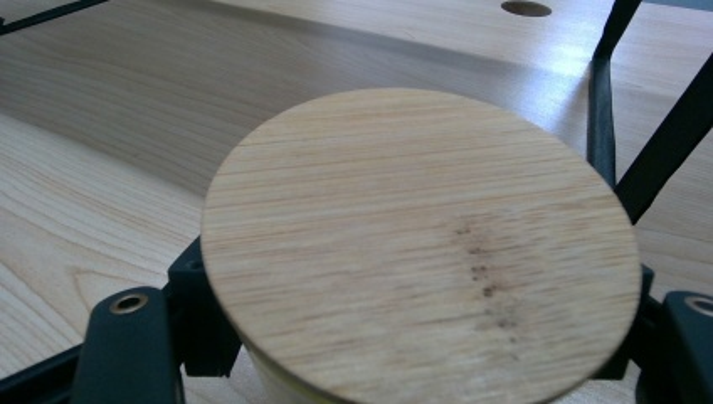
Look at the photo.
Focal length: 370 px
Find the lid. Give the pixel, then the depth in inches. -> (x=421, y=244), 2.0 inches
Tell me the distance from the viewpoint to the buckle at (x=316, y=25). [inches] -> I can't spot any buckle.
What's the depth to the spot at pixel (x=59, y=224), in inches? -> 6.3 inches
